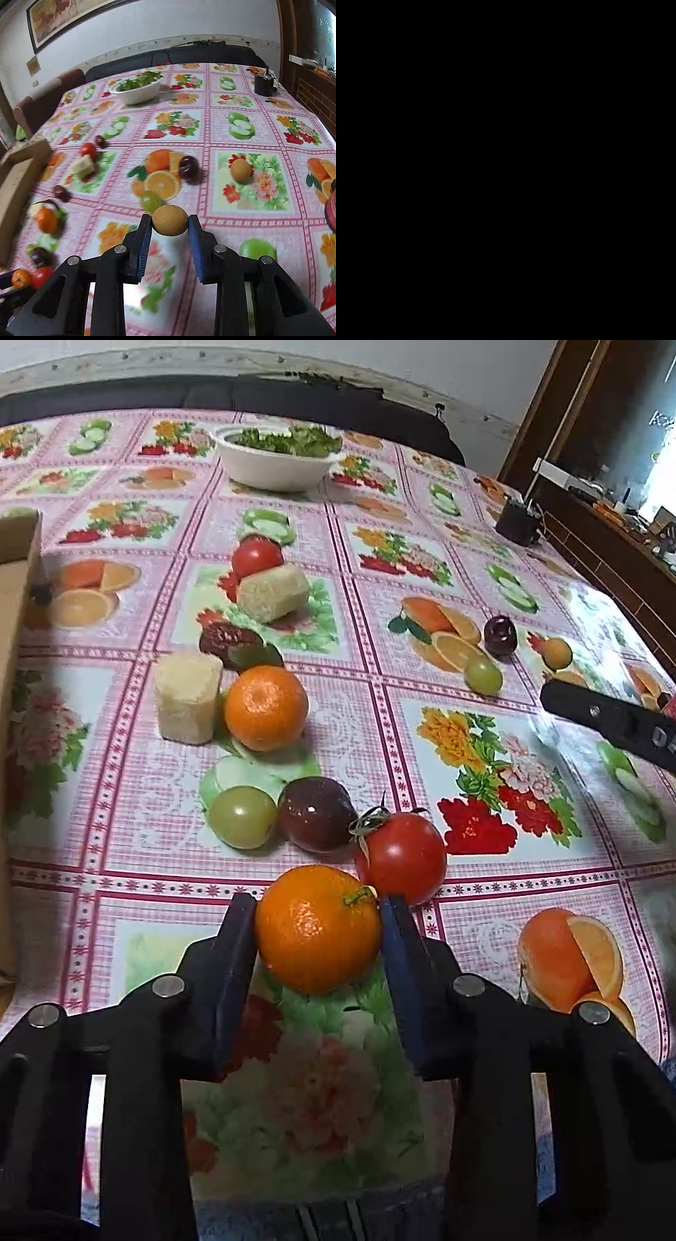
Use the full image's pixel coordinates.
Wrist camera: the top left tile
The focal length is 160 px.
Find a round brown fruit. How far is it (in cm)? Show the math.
Position in the image: (170, 220)
Endpoints: (152, 220), (188, 220)
Size in pixels = 188 - 152 = 36 px
Physical size ≈ 2.7 cm
Depth = focal length · physical size / size in pixels = 160 · 2.7 / 36 = 12.0 cm
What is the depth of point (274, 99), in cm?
31.4
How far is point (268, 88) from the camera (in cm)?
31.5
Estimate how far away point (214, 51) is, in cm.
104.8
